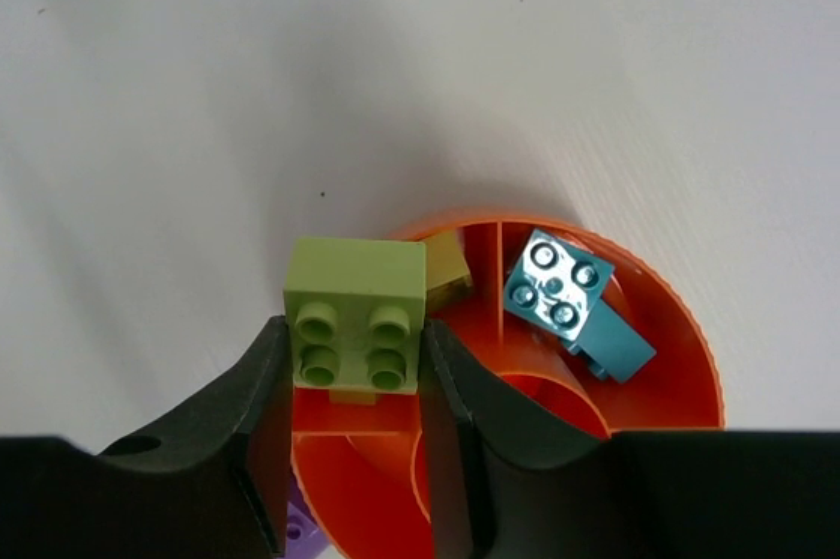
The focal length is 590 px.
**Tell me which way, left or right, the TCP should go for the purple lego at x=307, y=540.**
left

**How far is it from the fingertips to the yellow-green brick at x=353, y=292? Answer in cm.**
2.1 centimeters

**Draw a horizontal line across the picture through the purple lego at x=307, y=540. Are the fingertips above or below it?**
above

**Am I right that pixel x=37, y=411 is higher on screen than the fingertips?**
no

